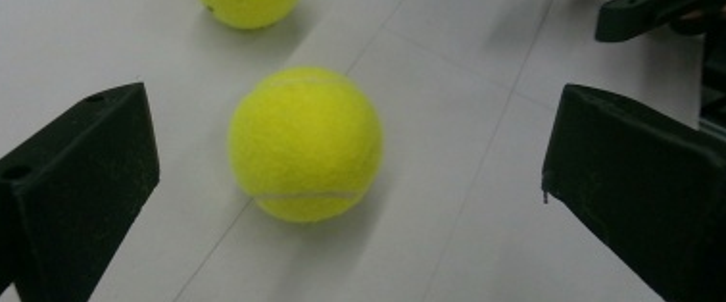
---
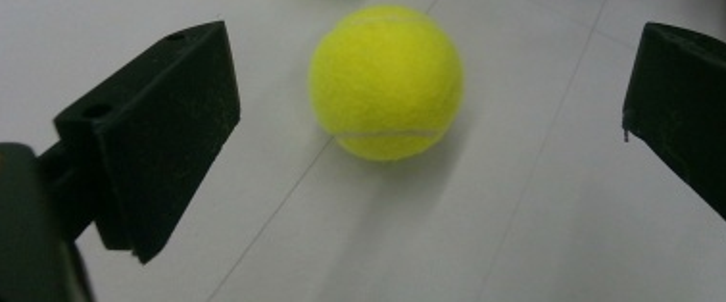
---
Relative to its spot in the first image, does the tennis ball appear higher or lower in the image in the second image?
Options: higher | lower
higher
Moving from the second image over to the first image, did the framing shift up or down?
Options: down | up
up
